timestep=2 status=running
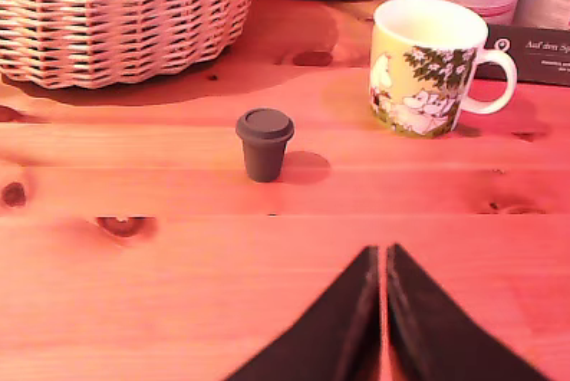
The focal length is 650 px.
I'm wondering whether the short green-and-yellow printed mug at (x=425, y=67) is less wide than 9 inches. yes
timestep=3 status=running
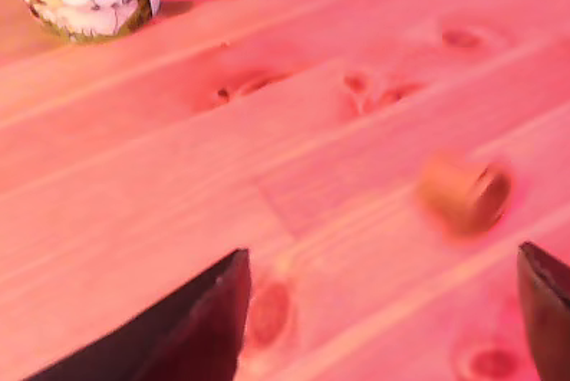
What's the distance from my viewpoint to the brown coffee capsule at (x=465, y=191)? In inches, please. 11.2
